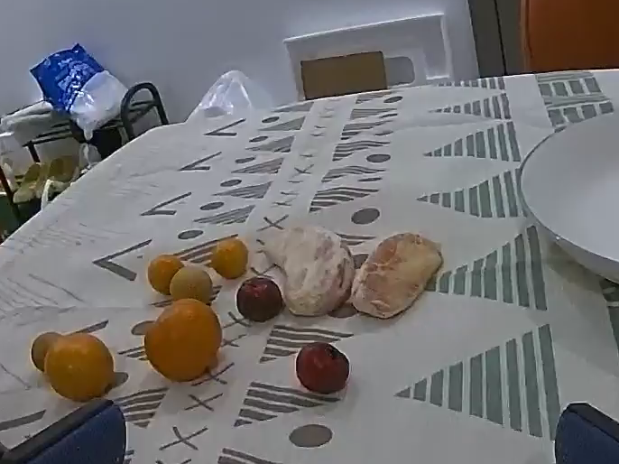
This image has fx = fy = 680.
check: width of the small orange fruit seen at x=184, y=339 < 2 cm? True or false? false
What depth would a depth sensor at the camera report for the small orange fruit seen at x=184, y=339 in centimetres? I'd estimate 33.3 cm.
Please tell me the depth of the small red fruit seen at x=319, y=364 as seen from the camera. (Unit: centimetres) I'd estimate 30.8 cm.
